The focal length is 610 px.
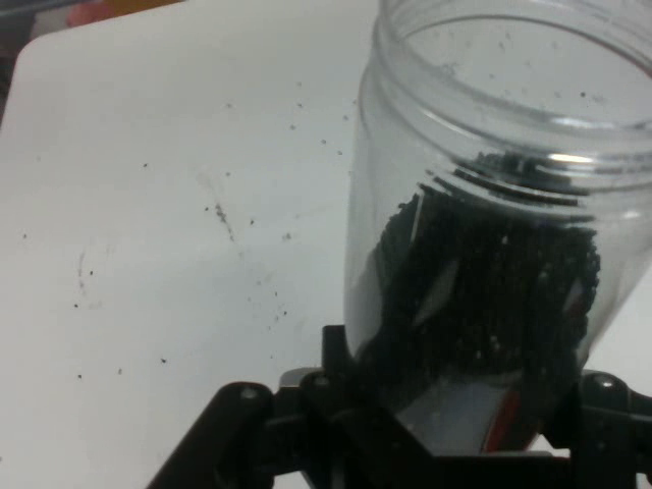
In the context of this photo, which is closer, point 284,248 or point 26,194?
point 284,248

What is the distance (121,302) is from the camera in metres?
0.458

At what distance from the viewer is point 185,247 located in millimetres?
473

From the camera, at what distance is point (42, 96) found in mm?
600

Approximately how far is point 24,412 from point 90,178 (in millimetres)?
201

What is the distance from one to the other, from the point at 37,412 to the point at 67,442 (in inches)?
1.39

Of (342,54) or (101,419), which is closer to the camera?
(101,419)

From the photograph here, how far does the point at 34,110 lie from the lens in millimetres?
592

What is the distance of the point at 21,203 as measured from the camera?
1.740 ft

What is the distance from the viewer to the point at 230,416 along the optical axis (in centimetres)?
12.0

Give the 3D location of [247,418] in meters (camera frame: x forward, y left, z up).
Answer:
(0.119, 0.015, -0.034)

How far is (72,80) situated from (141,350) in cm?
31.2

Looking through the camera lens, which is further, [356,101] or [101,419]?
[356,101]

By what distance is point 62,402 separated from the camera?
423 mm

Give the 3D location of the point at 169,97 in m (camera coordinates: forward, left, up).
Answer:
(0.566, 0.143, 0.135)

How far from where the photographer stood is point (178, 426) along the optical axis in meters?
0.399

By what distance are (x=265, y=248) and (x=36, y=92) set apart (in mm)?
316

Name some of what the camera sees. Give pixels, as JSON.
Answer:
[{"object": "jar", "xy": [489, 204]}]
